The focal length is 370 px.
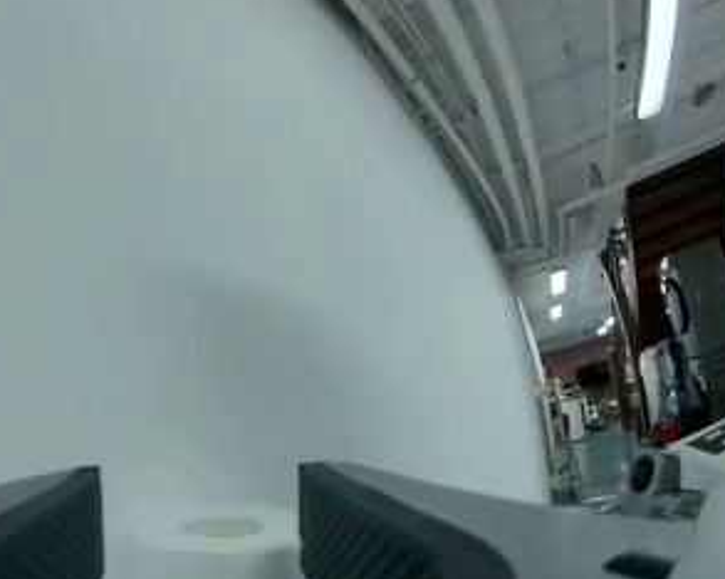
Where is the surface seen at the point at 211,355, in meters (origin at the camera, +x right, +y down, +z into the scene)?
(-0.094, 0.043, 0.223)

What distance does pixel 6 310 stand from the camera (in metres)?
0.113

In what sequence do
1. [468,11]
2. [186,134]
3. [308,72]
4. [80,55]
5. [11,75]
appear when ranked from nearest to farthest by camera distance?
[11,75] → [80,55] → [186,134] → [308,72] → [468,11]

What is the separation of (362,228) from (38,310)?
0.465 m

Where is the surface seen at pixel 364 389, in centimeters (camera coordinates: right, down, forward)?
(0.6, 10.6, 40.6)

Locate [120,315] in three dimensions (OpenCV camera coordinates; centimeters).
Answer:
(-12.7, 1.4, 17.0)

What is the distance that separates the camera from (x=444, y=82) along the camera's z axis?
179.6 cm

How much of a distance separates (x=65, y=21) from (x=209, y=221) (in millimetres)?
198

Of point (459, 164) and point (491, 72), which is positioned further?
point (459, 164)

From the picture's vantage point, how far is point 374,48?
1508 mm

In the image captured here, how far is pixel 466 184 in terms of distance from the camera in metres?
2.894

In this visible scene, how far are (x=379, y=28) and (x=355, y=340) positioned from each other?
1.312 m

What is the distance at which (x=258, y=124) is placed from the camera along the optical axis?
385 millimetres

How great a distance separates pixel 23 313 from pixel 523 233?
157.69 inches

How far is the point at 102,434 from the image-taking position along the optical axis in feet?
0.464

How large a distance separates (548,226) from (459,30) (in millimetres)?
2566

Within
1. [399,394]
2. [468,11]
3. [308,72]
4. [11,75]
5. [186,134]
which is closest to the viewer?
[11,75]

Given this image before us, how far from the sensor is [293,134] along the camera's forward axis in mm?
457

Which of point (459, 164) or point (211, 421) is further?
point (459, 164)

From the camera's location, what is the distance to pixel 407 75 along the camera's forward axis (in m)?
1.518

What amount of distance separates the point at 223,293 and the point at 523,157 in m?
2.669

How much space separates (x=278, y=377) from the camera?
10.99 inches

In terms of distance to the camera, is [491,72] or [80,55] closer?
[80,55]
